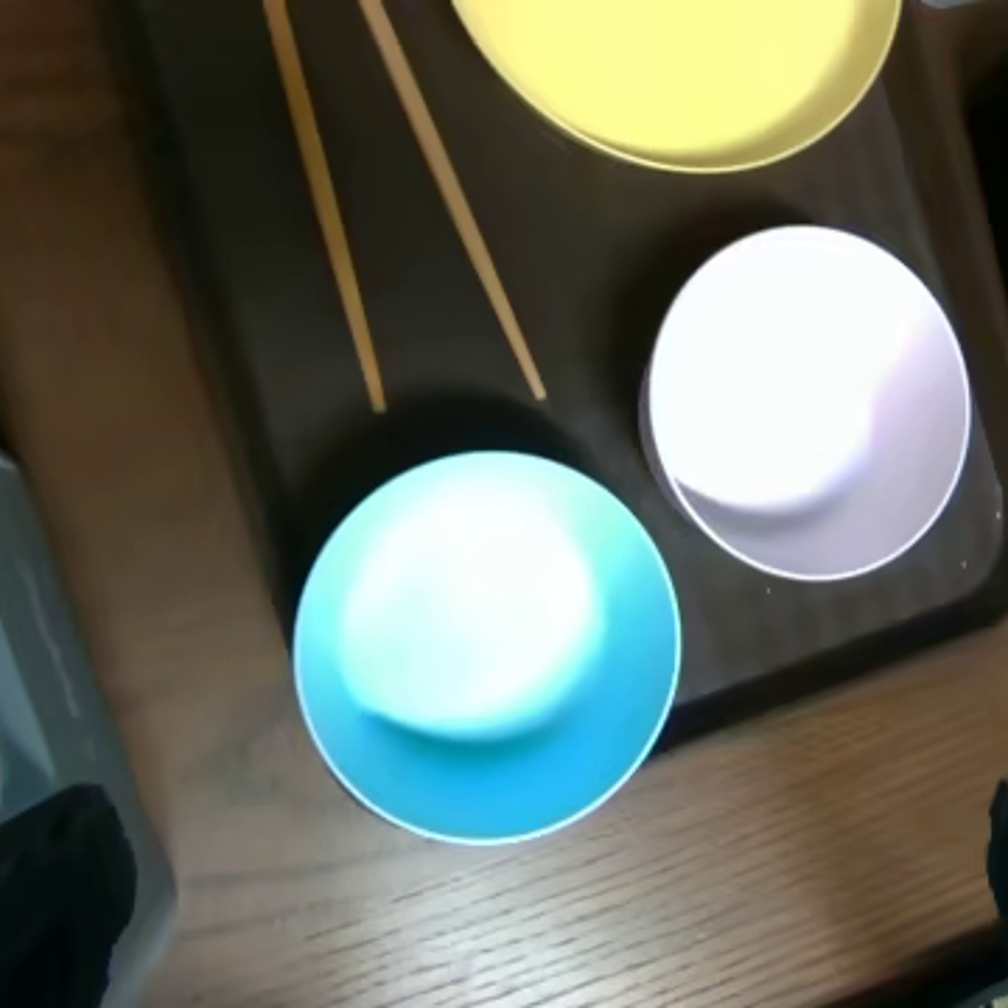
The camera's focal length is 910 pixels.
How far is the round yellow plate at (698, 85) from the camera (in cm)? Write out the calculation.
Actual span ≈ 13.9 cm
Edge pixels: (513, 86), (869, 86)
Apparent span = 869 - 513 = 356 px
Distance from the camera = focal length × actual span / apparent span = 910 × 13.9 / 356 = 35.5 cm
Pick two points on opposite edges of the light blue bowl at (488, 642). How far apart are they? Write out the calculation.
Actual span ≈ 12.0 cm
Edge pixels: (487, 455), (487, 844)
Apparent span = 844 - 455 = 389 px
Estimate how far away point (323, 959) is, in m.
0.312
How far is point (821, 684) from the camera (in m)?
0.353
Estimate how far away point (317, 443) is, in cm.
31.5
